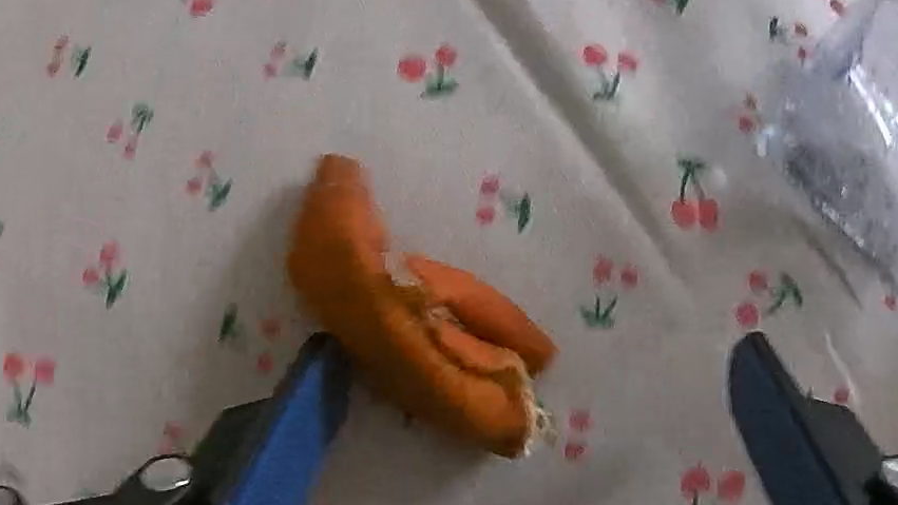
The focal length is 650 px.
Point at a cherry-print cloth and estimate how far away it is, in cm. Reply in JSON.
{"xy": [122, 84], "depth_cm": 12.8}
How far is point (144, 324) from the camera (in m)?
0.111
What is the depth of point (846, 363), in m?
0.137
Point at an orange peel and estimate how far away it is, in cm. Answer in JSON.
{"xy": [402, 311], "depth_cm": 10.5}
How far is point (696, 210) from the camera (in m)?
0.144
